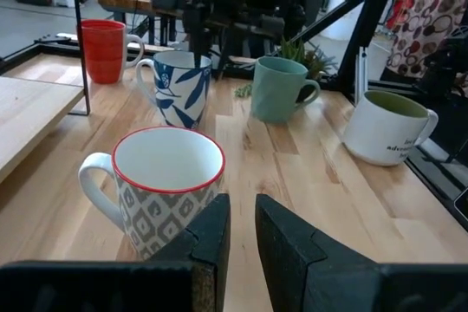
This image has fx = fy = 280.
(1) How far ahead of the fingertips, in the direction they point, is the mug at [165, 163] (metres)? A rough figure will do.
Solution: Something like 0.13 m.
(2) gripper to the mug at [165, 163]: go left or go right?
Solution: Going by the photo, left.
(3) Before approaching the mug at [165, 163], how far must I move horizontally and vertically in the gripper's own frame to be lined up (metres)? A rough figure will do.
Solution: It's 0.06 m left and 0.03 m down in the gripper's frame.
